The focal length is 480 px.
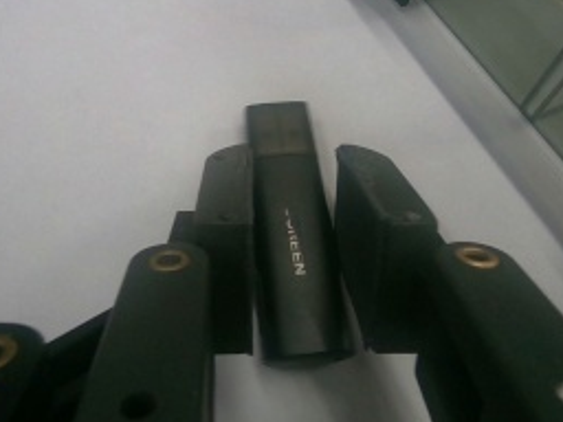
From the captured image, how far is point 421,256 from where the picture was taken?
7.5 cm

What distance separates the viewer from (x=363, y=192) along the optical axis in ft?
0.27

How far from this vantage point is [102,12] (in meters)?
0.14

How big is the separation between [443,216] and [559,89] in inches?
1.50

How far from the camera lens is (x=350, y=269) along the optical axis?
0.09 metres

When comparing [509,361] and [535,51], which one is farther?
[535,51]

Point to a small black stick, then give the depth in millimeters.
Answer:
(295, 253), 91 millimeters

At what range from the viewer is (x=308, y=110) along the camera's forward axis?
116 millimetres

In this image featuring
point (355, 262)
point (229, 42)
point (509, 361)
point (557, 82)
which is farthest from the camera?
point (229, 42)

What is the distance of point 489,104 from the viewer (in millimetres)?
127

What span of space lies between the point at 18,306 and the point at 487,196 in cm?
10.9

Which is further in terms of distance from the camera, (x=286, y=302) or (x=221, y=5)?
(x=221, y=5)

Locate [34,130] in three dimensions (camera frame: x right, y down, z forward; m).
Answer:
(-0.064, -0.021, 0.120)

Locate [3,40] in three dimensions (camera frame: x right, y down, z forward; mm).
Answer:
(-80, -49, 132)

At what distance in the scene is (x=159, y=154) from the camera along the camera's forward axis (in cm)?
11.8

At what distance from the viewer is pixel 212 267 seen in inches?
2.89

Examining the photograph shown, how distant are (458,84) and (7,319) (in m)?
0.12

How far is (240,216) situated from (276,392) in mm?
42
